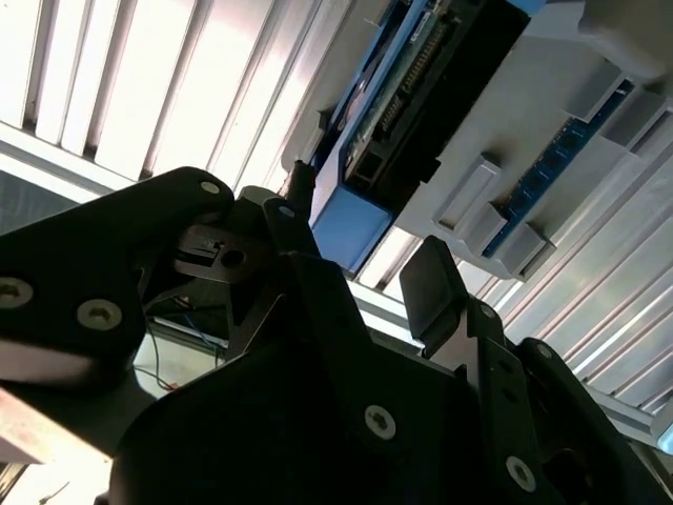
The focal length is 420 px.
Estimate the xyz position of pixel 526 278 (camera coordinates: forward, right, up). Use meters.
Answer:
(0.307, 0.142, -0.021)

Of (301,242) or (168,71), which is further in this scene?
(168,71)

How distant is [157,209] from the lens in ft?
0.293

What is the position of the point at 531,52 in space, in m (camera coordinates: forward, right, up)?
(0.252, 0.120, 0.121)

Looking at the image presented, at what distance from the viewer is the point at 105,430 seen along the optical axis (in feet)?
0.200

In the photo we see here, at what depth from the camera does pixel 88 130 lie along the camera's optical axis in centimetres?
28.2

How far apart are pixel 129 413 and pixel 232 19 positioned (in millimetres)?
248

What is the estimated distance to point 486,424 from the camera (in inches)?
2.90

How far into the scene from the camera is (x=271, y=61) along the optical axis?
26.0cm

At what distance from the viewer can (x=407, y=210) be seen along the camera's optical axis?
0.304 m

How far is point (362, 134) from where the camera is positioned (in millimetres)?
140

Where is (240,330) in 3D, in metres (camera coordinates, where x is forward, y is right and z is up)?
(0.102, -0.023, -0.020)

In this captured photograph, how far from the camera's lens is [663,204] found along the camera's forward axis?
1.018ft

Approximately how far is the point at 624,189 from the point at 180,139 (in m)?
0.321

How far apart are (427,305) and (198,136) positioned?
0.709 feet

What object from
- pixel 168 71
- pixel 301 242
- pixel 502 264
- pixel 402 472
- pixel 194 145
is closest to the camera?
pixel 402 472

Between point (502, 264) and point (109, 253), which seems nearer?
point (109, 253)

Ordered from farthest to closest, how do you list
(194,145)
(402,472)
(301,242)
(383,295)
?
(383,295) > (194,145) > (301,242) > (402,472)

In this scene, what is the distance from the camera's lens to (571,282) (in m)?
0.344

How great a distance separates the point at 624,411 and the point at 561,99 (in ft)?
1.124

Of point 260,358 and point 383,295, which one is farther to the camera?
point 383,295

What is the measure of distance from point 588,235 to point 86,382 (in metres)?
0.351

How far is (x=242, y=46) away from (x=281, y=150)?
69mm
